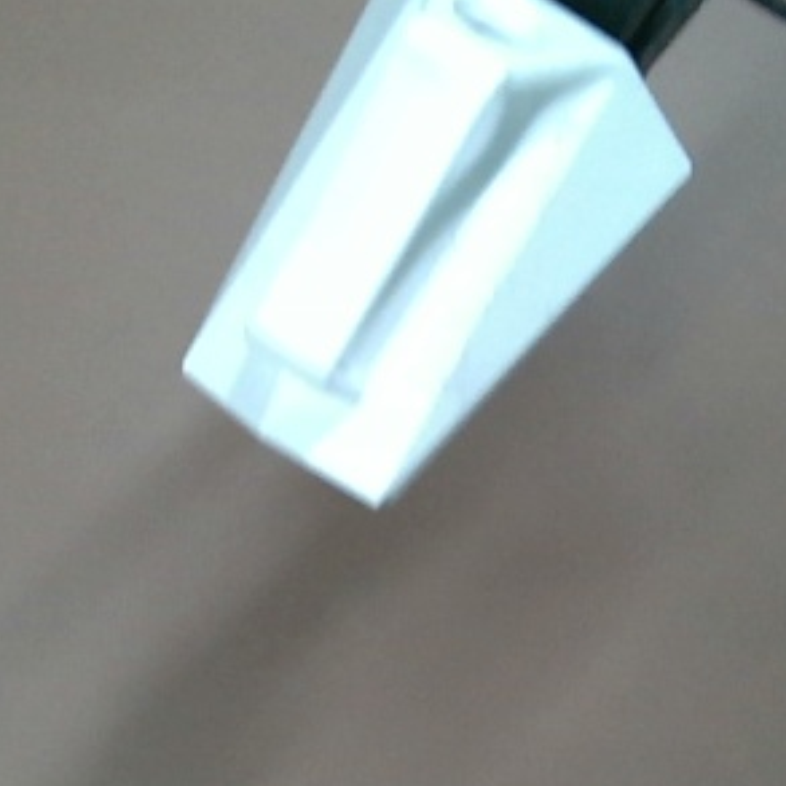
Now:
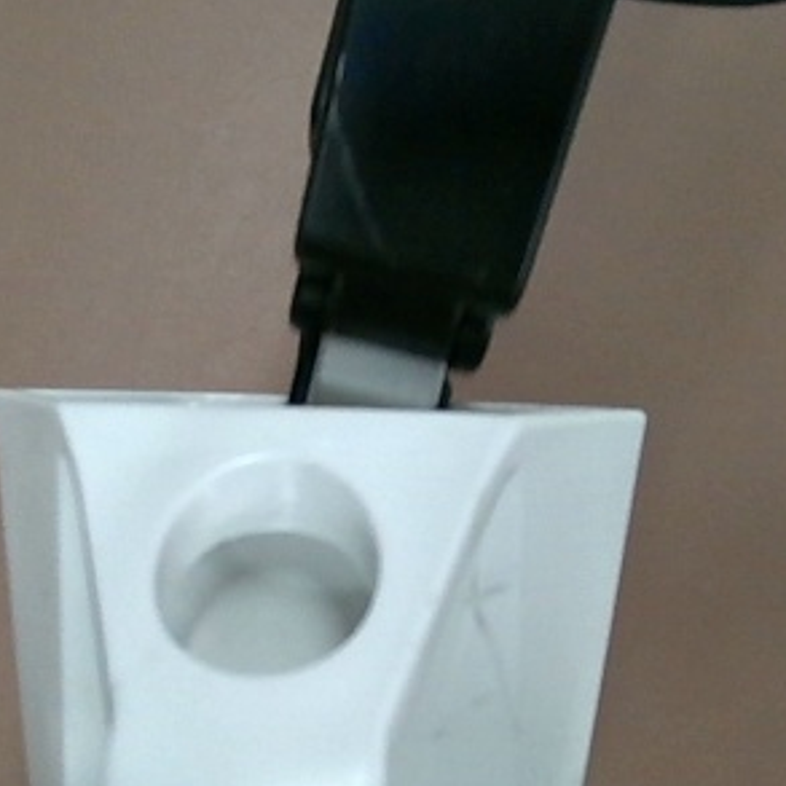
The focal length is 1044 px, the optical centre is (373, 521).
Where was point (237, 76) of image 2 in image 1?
hidden
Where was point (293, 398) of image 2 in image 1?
moved
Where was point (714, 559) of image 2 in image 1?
[723, 646]
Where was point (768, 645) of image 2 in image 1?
[742, 734]
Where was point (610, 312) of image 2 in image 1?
[709, 415]
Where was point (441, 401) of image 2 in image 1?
moved
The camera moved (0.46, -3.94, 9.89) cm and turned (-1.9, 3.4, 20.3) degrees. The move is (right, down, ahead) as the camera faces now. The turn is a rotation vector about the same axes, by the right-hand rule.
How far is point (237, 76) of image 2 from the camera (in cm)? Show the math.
Same point in image 1: hidden, so can't triangulate
Estimated depth: about 58.2 cm
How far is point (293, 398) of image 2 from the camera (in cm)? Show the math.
Same point in image 1: it moved, so can't triangulate
Estimated depth: about 16.3 cm
